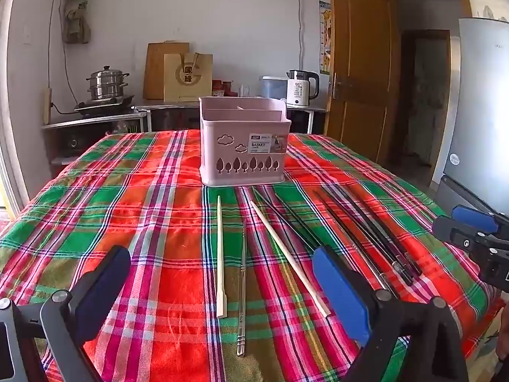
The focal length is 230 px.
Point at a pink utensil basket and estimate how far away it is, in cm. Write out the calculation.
Position in the image: (244, 134)
Edge pixels: (201, 141), (287, 141)
Size in the image = 287 - 201 = 86 px
Actual size ≈ 14.4 cm
Distance = focal length × actual size / size in the image = 230 × 14.4 / 86 = 38.5 cm
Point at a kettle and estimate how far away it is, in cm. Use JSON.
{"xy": [299, 80], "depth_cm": 125.6}
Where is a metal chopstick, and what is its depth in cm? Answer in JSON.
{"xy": [242, 266], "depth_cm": 22.2}
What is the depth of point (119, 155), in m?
0.511
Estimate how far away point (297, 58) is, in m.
1.604
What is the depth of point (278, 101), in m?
0.405
